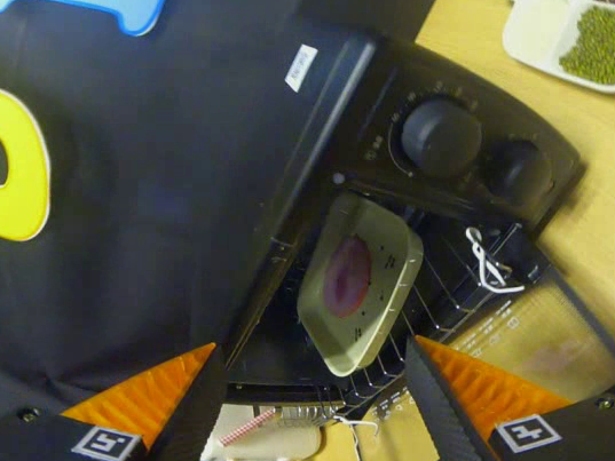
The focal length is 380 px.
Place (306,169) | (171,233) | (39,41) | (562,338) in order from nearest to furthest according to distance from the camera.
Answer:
(306,169)
(562,338)
(39,41)
(171,233)

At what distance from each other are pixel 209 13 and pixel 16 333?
2.705 feet

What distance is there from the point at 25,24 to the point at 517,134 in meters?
0.527

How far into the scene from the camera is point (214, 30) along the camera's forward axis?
0.345 m

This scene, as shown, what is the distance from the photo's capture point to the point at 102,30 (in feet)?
1.036

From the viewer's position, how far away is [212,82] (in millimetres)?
388

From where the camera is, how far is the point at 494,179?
0.554 feet

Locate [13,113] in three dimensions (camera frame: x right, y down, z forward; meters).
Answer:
(-0.399, -0.165, 0.350)

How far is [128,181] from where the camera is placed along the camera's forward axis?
45.8cm

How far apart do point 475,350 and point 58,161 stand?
545 millimetres

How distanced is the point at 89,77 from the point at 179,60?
0.119 metres

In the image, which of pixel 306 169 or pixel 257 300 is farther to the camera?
pixel 257 300

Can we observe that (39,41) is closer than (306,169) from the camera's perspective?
No

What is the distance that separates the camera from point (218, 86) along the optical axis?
0.392 meters

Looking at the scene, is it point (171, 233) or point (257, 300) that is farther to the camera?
point (171, 233)

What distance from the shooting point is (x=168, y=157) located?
17.50 inches

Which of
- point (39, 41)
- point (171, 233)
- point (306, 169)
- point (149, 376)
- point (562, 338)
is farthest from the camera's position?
point (171, 233)

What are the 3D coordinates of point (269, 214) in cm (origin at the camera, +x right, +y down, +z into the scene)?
(-1.9, -0.9, 18.1)

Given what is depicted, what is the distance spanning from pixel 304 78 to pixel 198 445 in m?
0.196

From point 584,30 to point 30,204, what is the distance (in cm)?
69.9

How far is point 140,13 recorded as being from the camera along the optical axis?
0.313m

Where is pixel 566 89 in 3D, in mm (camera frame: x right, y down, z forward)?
(199, -115, 208)

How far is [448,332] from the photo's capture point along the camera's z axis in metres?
0.219
